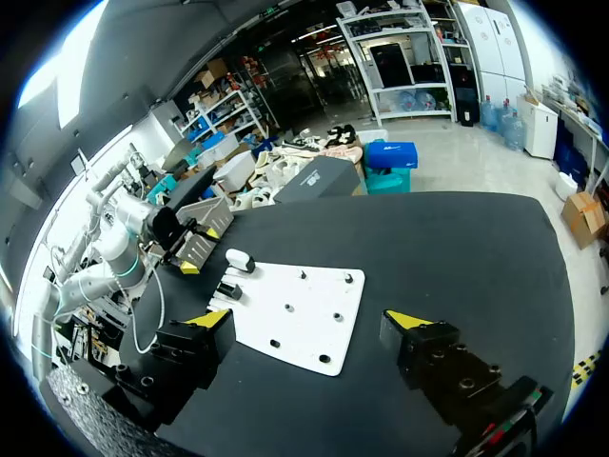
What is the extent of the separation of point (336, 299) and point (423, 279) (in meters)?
0.13

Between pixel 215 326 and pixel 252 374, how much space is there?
0.799 feet

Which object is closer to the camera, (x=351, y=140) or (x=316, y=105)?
(x=351, y=140)

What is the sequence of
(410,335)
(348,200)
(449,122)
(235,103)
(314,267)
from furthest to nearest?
1. (235,103)
2. (449,122)
3. (348,200)
4. (314,267)
5. (410,335)

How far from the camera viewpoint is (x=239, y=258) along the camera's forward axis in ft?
1.17

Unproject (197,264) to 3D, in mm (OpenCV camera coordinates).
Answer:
(-302, 68, 484)

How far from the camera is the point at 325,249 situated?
359 mm

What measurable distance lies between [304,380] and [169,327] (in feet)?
0.73

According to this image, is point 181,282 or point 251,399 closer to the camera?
point 251,399

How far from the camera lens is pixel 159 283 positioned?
532 mm

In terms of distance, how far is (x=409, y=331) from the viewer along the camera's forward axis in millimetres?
71

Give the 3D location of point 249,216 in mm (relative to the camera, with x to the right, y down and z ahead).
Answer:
(-170, -65, 561)

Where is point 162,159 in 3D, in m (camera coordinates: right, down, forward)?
(-3.302, -1.799, 3.381)

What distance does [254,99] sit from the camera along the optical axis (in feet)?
9.28

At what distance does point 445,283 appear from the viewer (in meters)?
0.23

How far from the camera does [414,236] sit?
0.978 ft

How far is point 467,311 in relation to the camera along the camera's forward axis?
0.19 m

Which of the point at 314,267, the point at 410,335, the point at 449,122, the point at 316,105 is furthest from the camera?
the point at 316,105

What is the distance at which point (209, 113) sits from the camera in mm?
3250

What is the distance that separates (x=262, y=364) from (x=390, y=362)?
0.606ft

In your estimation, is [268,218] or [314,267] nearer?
[314,267]

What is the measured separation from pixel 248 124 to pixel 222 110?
2.885ft

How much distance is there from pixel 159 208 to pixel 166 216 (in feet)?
0.08
